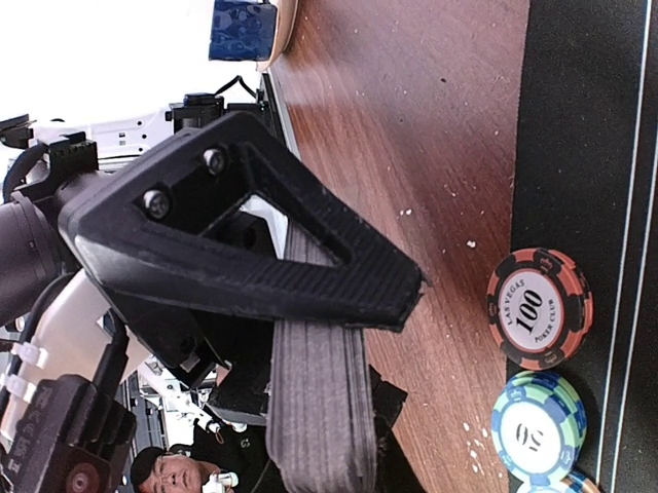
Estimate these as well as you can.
| pixel x=62, y=79 observed depth | 0.476 m |
| pixel x=357, y=152 observed depth | 0.238 m |
| pixel x=305, y=15 observed depth | 0.321 m |
